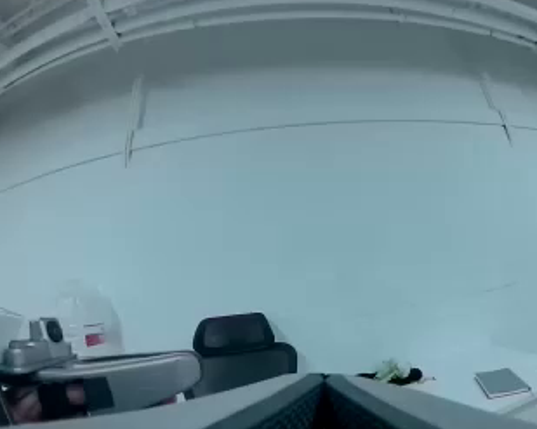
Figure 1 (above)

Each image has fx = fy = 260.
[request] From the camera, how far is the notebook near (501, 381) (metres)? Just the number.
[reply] 0.59
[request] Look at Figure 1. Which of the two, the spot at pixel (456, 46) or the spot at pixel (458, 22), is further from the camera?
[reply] spot at pixel (456, 46)
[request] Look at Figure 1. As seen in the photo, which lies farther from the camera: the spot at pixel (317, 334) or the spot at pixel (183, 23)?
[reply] spot at pixel (183, 23)
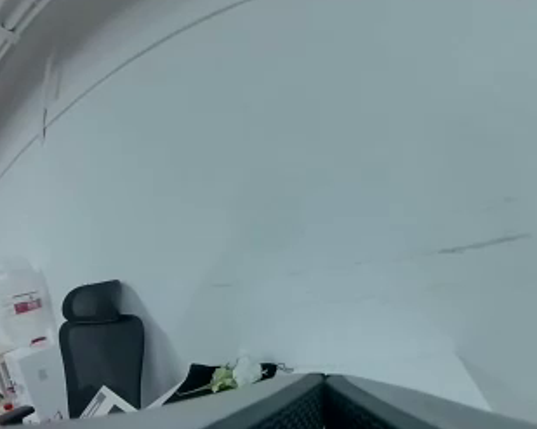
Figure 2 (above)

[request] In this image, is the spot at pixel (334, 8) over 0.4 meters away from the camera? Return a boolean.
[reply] true
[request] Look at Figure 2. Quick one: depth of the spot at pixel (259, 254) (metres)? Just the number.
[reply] 0.83
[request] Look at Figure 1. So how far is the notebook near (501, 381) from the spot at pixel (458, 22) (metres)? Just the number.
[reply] 2.02
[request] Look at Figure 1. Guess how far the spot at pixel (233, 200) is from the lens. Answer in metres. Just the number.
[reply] 1.41
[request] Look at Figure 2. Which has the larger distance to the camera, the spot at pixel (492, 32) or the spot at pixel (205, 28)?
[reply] spot at pixel (205, 28)
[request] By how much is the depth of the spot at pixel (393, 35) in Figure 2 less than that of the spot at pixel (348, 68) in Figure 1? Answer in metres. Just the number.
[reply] 0.90
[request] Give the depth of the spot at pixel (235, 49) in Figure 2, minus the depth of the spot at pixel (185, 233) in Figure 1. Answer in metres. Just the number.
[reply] -0.46
